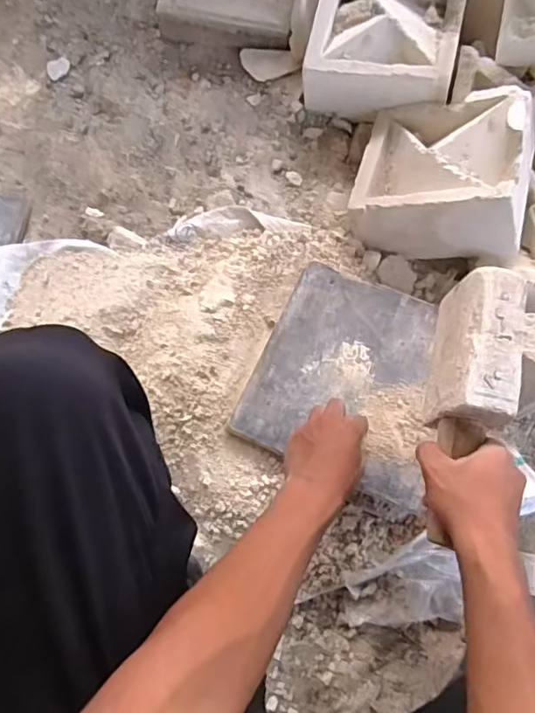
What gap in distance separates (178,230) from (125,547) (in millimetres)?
531

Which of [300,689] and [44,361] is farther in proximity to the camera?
[300,689]

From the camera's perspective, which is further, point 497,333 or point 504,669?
point 497,333

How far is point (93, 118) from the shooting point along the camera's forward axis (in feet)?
2.89

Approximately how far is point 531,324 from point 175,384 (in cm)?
43.5

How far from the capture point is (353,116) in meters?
0.87

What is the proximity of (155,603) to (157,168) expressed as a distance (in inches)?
26.36

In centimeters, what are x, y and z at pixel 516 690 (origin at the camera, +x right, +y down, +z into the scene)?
(15.7, 21.3, 35.4)

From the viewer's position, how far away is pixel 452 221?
715 mm

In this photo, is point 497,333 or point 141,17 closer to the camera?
point 497,333

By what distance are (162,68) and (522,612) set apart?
2.926ft

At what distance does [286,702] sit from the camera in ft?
2.05

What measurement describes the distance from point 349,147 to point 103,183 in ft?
1.21

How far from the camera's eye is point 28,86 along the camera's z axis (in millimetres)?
909

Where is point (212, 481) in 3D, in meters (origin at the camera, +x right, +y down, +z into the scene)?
(-0.063, 0.146, 0.642)

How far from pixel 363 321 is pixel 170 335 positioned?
0.775ft

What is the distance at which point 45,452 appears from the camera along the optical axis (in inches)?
12.34

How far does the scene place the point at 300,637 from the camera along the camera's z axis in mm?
645

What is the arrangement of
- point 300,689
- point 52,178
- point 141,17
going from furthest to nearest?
1. point 141,17
2. point 52,178
3. point 300,689

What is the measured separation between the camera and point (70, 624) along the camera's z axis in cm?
31.2

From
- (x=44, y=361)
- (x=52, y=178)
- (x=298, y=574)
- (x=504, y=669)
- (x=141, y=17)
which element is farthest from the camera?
(x=141, y=17)

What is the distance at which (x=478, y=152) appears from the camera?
2.417 feet

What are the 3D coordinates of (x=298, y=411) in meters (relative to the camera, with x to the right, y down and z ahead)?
(0.035, 0.067, 0.660)
